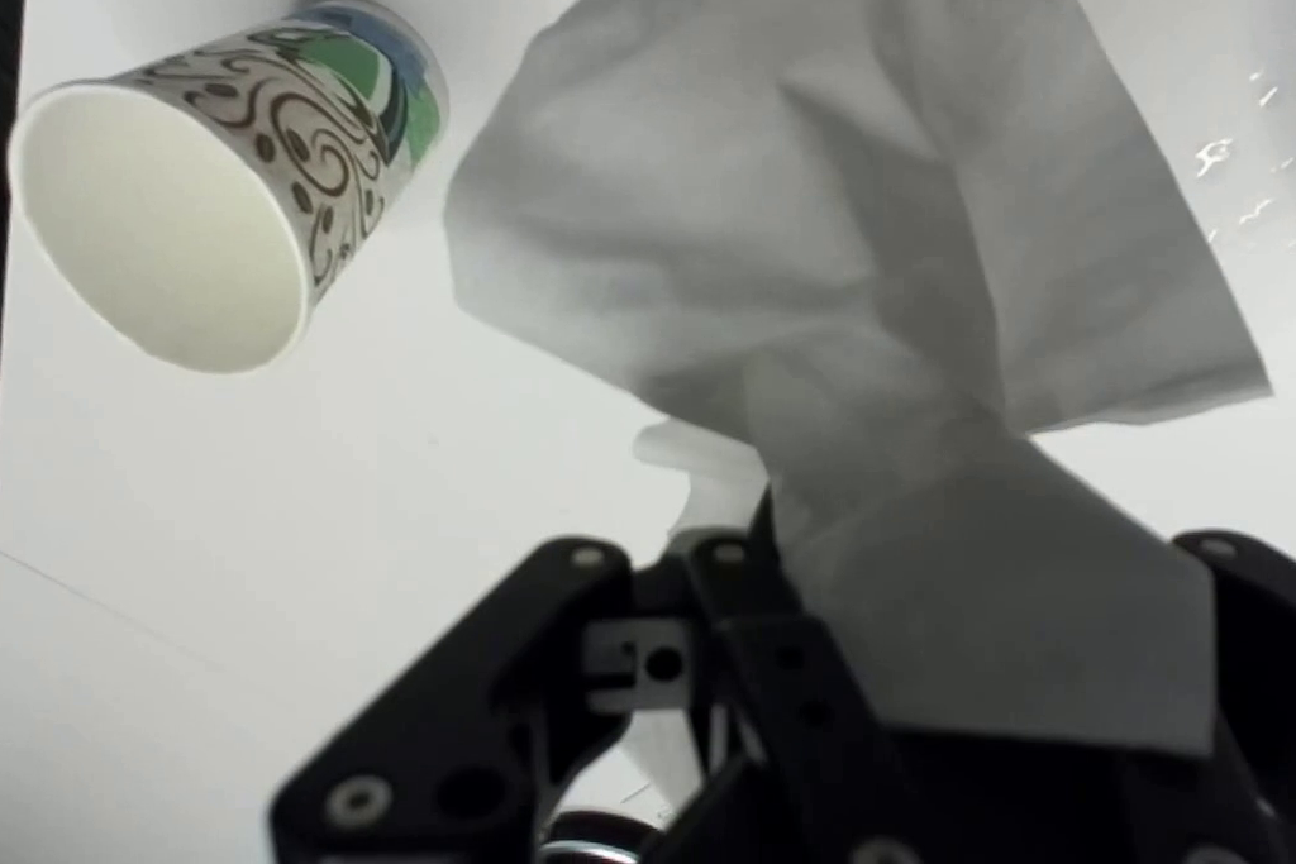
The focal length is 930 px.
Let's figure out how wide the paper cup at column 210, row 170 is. About 0.080 metres
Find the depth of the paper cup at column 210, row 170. About 0.235 metres
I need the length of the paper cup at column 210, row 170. About 0.115 metres
